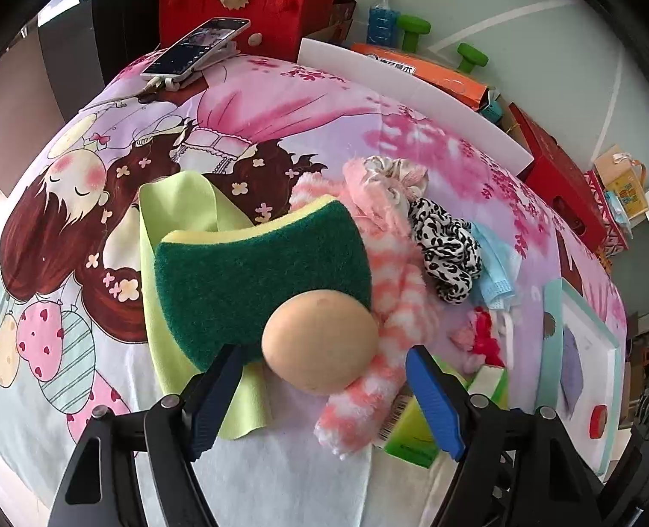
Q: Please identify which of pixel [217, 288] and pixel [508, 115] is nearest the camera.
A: Going with pixel [217, 288].
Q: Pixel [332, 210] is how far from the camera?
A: 10.5 cm, roughly.
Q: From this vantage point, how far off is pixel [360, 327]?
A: Somewhere near 10.5 cm.
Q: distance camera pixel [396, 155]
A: It's about 24.5 cm away.
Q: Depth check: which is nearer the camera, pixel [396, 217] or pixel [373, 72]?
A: pixel [396, 217]
